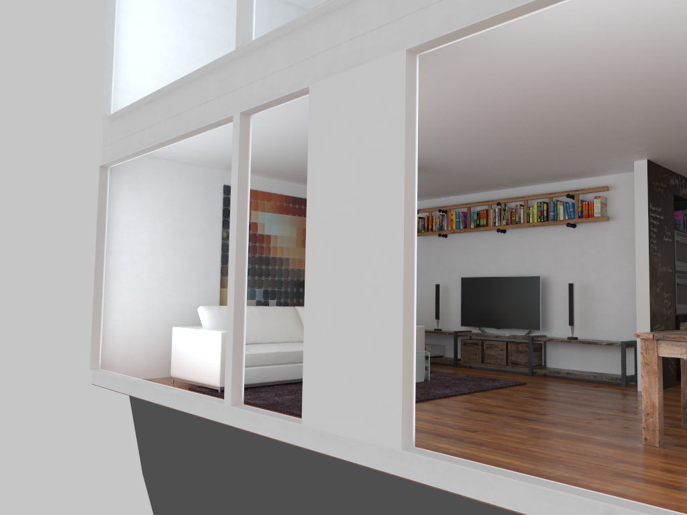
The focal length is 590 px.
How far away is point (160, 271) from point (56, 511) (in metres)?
2.77

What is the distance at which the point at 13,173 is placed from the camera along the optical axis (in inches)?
278

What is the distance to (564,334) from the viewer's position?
760cm

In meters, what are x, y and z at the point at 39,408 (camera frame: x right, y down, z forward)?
(-3.48, 1.73, 6.83)

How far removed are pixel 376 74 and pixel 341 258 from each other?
105 centimetres

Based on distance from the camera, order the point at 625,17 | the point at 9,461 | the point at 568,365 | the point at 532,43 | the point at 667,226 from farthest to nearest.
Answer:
the point at 568,365 > the point at 667,226 > the point at 9,461 > the point at 532,43 > the point at 625,17

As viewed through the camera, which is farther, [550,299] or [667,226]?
[550,299]

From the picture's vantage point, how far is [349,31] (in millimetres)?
3634

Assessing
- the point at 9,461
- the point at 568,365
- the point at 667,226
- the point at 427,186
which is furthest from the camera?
the point at 427,186

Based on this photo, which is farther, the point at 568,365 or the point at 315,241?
the point at 568,365

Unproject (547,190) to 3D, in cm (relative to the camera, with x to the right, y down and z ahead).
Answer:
(271, -89, 788)

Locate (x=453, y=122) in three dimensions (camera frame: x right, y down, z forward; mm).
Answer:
(971, -1197, 5267)

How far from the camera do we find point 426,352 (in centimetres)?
676

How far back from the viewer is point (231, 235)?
427cm

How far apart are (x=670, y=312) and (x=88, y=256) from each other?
23.5 ft

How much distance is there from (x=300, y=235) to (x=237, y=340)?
4124mm

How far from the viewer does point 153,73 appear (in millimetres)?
6820

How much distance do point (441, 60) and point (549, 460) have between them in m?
2.59

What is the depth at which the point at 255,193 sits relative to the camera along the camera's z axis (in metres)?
7.73

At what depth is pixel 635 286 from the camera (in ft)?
23.0

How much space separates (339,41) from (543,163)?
12.6 ft

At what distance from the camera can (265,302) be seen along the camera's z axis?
7.77 meters

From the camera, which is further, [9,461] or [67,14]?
[67,14]
